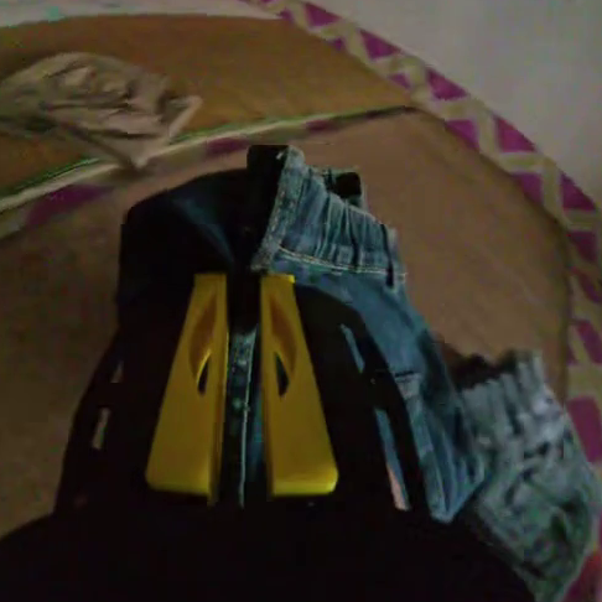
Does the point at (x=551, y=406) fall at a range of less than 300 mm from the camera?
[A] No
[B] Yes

A

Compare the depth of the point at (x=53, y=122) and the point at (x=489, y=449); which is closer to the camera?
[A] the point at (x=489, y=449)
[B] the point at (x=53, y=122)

A

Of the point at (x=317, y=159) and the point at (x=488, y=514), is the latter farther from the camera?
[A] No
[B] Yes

A

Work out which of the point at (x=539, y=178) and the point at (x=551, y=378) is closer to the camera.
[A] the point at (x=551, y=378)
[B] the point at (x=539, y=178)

A

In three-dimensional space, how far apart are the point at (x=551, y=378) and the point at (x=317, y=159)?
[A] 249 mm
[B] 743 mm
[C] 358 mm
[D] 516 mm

B

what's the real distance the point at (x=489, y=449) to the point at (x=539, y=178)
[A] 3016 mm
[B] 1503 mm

B

